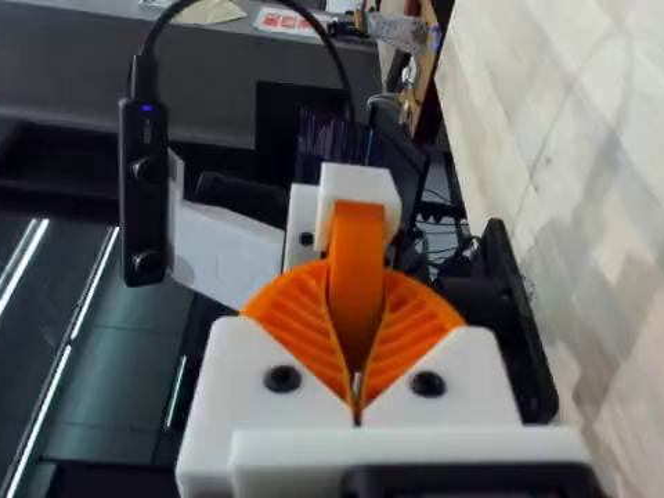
Depth-wise, the point at (303, 49) exceeds the point at (288, 255) by 2.633m.
The estimated depth of the point at (18, 248) from the camera is 3.236m.
The camera's distance to the point at (71, 350) comes out to 3.478m.
Looking through the camera, the point at (352, 298) is about 0.175m away.
The depth at the point at (536, 310) is 0.395m.
In camera coordinates, the point at (592, 418) has a depth of 0.306m.
The segment joining the point at (18, 248) and the point at (536, 310) has a length of 3.553m.
